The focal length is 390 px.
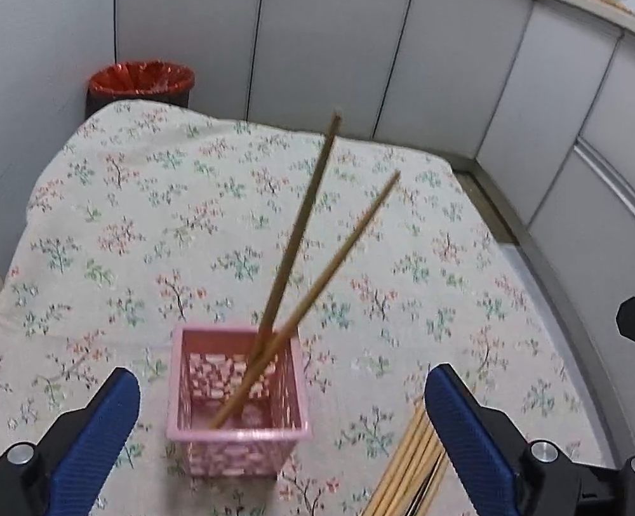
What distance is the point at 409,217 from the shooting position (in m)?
0.526

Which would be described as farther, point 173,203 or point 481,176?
point 481,176

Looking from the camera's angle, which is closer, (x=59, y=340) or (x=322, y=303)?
(x=59, y=340)

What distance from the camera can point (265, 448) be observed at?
0.687 feet

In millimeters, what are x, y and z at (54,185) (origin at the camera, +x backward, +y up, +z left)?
(-384, 89, 311)

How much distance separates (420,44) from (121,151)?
910 millimetres

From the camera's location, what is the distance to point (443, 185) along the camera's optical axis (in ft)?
1.999

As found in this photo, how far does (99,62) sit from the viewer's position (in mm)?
787

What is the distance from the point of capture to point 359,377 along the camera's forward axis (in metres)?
0.340

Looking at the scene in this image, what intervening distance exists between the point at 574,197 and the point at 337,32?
767mm

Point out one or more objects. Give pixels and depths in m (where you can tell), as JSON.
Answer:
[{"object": "red-lined bin", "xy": [141, 84]}, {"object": "pink perforated basket", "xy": [236, 406], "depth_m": 0.241}]

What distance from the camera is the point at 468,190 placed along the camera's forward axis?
128.4cm

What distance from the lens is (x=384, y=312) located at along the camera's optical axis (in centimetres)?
40.1

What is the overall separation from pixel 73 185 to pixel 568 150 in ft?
3.566

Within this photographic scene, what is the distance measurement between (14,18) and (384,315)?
0.692 meters

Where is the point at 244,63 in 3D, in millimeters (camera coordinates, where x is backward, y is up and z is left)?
(-983, 543, 193)

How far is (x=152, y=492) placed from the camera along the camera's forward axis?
0.227 meters

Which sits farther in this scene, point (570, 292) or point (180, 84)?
point (570, 292)
